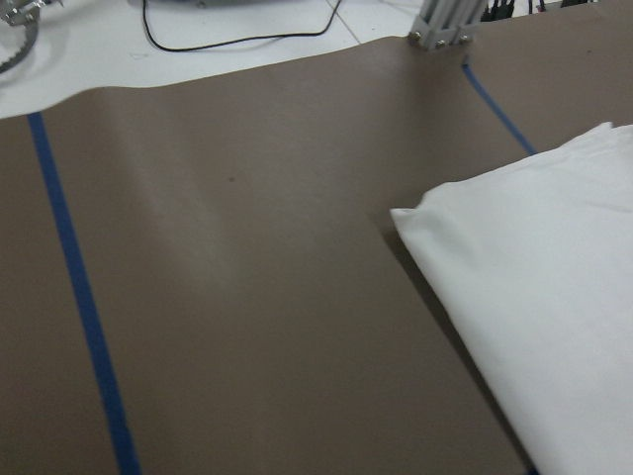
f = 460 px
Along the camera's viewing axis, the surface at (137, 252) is 31.6 centimetres out.
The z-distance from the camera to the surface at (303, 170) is 37.8 centimetres.
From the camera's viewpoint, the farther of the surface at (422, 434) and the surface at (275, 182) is the surface at (275, 182).
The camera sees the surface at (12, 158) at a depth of 33.7 centimetres.
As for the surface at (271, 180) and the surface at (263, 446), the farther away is the surface at (271, 180).
